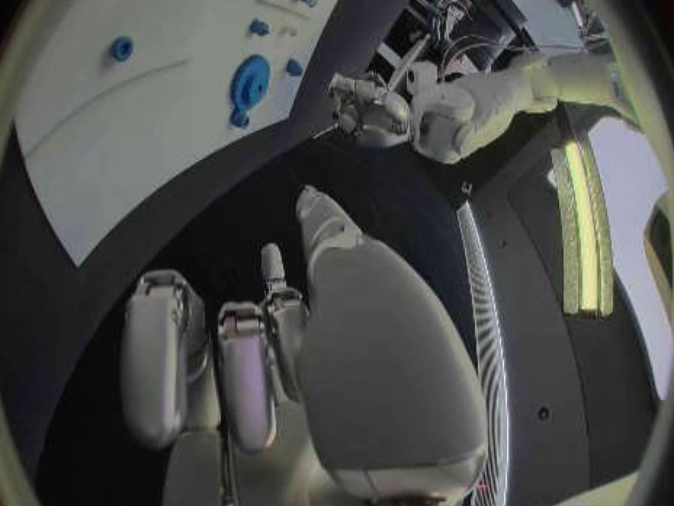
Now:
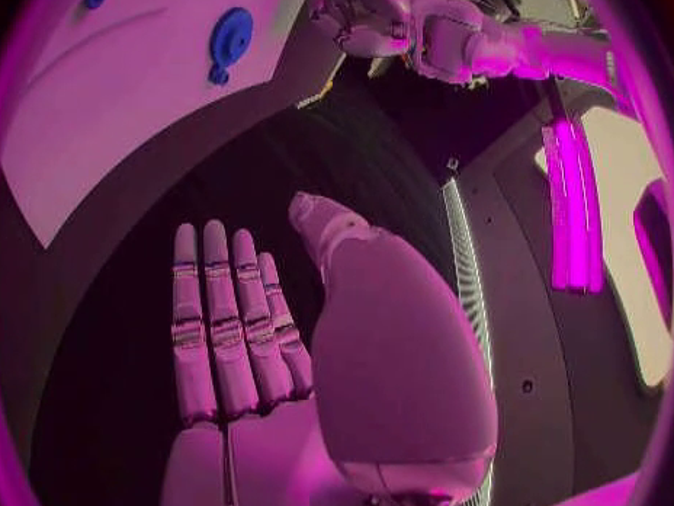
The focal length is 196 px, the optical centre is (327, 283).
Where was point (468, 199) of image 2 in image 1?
[482, 223]
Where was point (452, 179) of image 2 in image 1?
[466, 203]
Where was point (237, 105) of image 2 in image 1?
[257, 142]
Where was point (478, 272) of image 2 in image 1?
[494, 299]
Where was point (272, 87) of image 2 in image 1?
[289, 124]
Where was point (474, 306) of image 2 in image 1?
[490, 334]
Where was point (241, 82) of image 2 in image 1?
[261, 122]
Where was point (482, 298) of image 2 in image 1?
[498, 326]
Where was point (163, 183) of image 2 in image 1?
[187, 214]
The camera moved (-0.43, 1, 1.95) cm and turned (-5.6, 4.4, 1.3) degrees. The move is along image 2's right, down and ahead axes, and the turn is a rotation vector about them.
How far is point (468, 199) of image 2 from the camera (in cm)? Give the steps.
Match in image 1: (482, 223)
Lens distortion: too large to triangulate
Depth by eye ≈ 186.5 cm
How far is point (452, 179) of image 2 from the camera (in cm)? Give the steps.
Match in image 1: (466, 203)
Lens distortion: too large to triangulate
Depth by eye ≈ 229.8 cm
